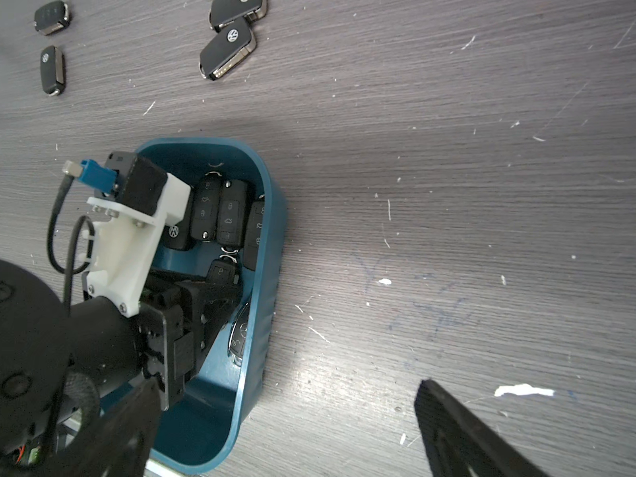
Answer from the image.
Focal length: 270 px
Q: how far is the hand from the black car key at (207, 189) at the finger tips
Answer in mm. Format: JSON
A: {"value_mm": 217}
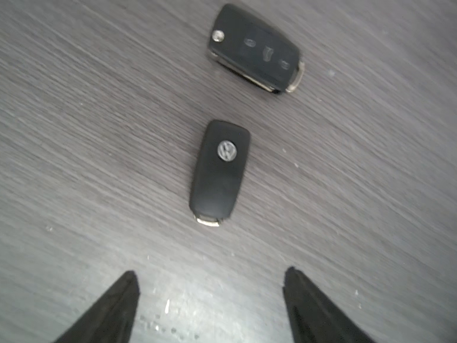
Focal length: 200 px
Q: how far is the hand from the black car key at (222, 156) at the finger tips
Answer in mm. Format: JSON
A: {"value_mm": 69}
